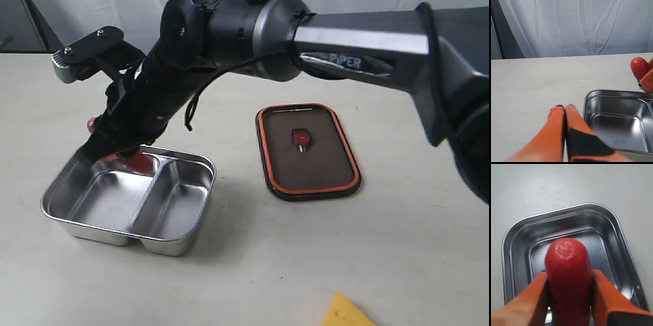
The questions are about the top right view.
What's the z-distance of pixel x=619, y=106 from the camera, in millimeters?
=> Pixel x=619, y=106 sits about 391 mm away.
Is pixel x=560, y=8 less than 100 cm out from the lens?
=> Yes
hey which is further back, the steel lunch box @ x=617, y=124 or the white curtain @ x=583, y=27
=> It's the white curtain.
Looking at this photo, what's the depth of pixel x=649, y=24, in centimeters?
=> Somewhere near 73.5 cm.
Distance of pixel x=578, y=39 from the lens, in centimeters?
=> I'd estimate 74.9 cm.
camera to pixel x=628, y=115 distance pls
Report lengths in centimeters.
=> It's roughly 39.7 cm from the lens.
